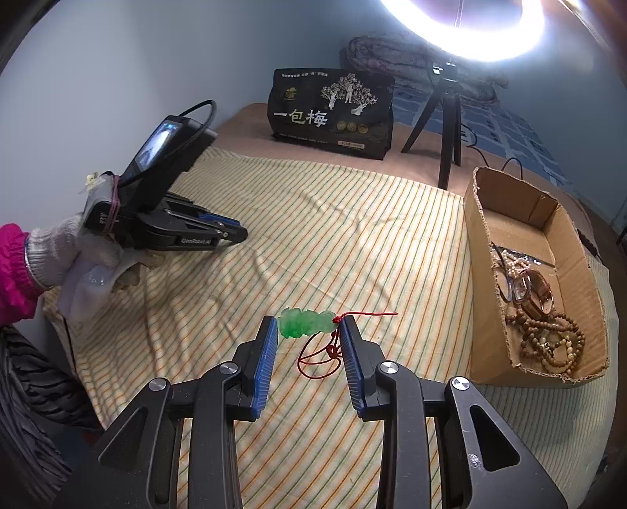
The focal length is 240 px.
Based on this photo, what's the distance between the spot at 276,114 and the spot at 272,240, in inches? A rough figure will do. Leave out the unit.
Answer:
11
How far does the spot at 348,215 sit from the spot at 212,364, in inches? A rough figure will do. Leave out the unit.
Answer:
9
Which one's nearer, the spot at 335,286 or the spot at 245,378?
Answer:
spot at 245,378
